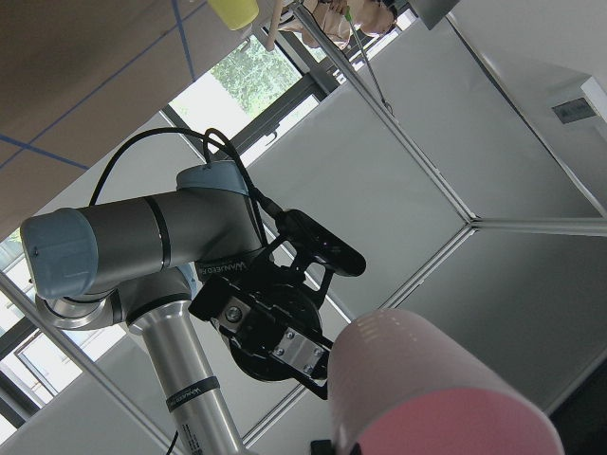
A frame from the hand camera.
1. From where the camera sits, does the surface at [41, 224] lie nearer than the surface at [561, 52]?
Yep
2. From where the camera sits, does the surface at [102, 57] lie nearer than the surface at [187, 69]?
Yep
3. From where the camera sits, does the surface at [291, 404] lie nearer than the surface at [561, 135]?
Yep
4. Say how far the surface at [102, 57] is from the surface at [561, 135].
~2.75 meters
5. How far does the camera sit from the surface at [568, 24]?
~2.16 meters
